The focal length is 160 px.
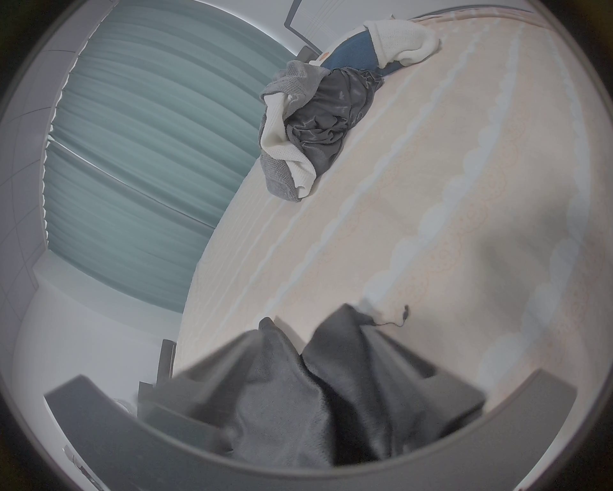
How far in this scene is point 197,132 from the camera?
1.026m

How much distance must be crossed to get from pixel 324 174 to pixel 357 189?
0.259 feet

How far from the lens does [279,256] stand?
21.8 cm

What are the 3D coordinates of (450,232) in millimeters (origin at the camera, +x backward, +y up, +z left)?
(-78, 7, -84)

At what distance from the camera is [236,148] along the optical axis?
3.966ft

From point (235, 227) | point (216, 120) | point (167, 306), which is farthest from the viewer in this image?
point (167, 306)

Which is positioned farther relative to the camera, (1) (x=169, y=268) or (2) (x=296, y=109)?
(1) (x=169, y=268)

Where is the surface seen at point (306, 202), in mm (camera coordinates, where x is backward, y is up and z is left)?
(-223, 59, 0)

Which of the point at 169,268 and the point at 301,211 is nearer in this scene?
the point at 301,211

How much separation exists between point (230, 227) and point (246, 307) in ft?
1.558

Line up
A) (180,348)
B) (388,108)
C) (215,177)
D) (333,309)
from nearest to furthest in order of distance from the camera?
(333,309)
(388,108)
(180,348)
(215,177)

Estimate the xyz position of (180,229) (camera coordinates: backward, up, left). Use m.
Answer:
(-1.418, 0.158, 1.278)

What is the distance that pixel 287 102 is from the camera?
179 millimetres

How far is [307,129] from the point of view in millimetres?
189

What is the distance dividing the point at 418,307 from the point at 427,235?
4.4cm

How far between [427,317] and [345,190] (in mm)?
138

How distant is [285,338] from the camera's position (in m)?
0.139

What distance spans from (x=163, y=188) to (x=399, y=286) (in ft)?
5.931

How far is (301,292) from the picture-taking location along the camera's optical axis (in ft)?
0.513

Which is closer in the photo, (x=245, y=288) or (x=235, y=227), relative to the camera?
(x=245, y=288)

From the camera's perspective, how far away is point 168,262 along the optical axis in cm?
155.1

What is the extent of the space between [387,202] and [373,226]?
0.022 meters

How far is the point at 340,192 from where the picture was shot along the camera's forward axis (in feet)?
0.572
